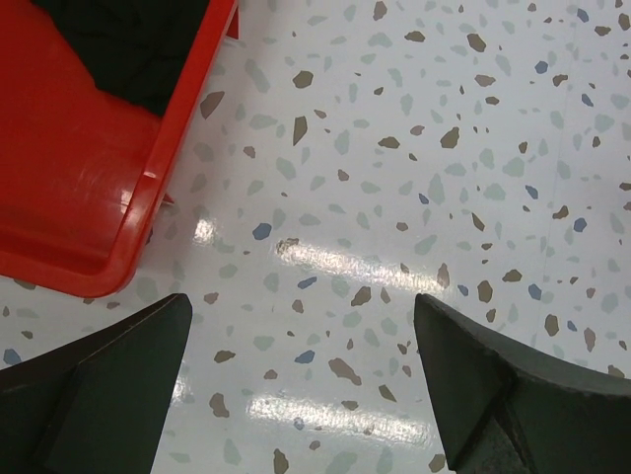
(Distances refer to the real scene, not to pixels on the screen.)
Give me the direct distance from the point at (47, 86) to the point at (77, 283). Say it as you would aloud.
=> eighteen centimetres
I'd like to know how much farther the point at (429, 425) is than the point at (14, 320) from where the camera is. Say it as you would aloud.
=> four centimetres
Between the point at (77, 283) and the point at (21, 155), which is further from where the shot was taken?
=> the point at (21, 155)
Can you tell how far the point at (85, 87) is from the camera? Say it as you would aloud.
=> twenty-nine centimetres
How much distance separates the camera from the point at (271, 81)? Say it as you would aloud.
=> thirty-two centimetres
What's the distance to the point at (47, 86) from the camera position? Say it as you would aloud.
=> twenty-eight centimetres
